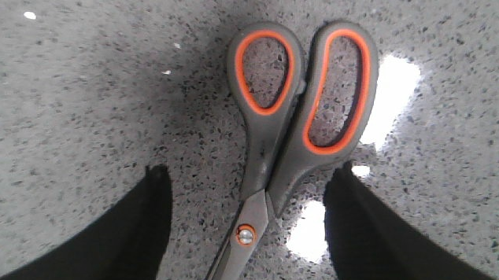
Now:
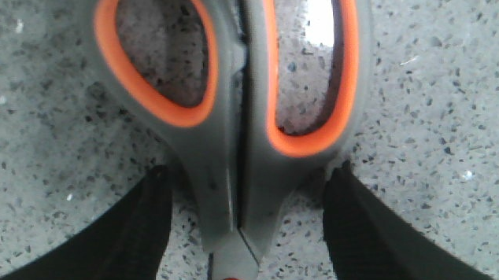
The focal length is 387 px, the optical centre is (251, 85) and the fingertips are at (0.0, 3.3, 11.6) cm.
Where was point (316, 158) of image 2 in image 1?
[324, 158]
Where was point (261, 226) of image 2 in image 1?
[280, 191]
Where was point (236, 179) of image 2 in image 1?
[275, 157]
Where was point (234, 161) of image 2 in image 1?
[278, 147]
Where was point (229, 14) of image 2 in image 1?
[303, 65]
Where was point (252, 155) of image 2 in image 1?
[289, 143]
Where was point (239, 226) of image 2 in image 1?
[266, 188]
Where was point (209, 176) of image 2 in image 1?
[262, 147]
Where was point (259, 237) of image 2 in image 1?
[276, 199]
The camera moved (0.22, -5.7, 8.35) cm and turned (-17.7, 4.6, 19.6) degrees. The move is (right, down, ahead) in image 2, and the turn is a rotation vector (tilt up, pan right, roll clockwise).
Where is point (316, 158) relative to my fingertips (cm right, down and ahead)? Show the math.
Match in image 1: (324, 158)
Lens distortion: small
With the camera's turn undone = (324, 158) rotated by (17.7, -4.6, -19.6) degrees = (292, 16)
Parallax in y = 16 - 158 = -142 px
Pixels from centre = 16 - 85 = -69 px
Depth = (focal length · move down - pixels from centre · move ahead) / parallax = (387 · (-5.7) - (-69) · 8.35) / (-142) = (-2205.9 - (-576.15)) / (-142) = -1629.75 / (-142) = 11.5 cm
Right of the camera = (x - centre x) · depth / focal length = (316 - 251) · 11.5 / 387 = 1.9 cm
Down from the camera = (y - centre y) · depth / focal length = (158 - 85) · 11.5 / 387 = 2.2 cm
Offset = (right, down, depth) - fingertips = (1.9, 2.2, 11.5) - (0.0, 3.3, 11.6) = (1.9, -1.1, -0.1) cm
Between the fingers? maybe
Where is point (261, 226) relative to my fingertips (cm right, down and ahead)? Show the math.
Match in image 1: (280, 191)
Lens distortion: small
With the camera's turn undone = (280, 191) rotated by (17.7, -4.6, -19.6) degrees = (261, 61)
Parallax in y = 61 - 226 = -165 px
Pixels from centre = 61 - 85 = -24 px
Depth = (focal length · move down - pixels from centre · move ahead) / parallax = (387 · (-5.7) - (-24) · 8.35) / (-165) = (-2205.9 - (-200.4)) / (-165) = -2005.5 / (-165) = 12.2 cm
Right of the camera = (x - centre x) · depth / focal length = (261 - 251) · 12.2 / 387 = 0.3 cm
Down from the camera = (y - centre y) · depth / focal length = (226 - 85) · 12.2 / 387 = 4.4 cm
Offset = (right, down, depth) - fingertips = (0.3, 4.4, 12.2) - (0.0, 3.3, 11.6) = (0.3, 1.1, 0.6) cm
Between the fingers? maybe
